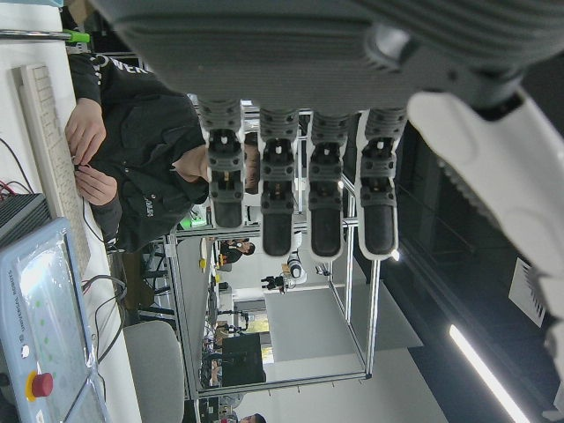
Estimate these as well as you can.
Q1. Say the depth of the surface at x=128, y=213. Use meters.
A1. 1.237 meters

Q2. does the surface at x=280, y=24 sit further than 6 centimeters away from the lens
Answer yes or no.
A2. Yes

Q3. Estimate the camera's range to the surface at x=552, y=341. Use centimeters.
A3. 11.5 centimeters

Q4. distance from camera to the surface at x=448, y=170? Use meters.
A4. 0.090 meters

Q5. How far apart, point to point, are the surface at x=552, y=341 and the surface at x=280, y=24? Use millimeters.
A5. 112 millimeters

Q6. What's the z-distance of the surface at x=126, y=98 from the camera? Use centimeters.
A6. 118.0 centimeters

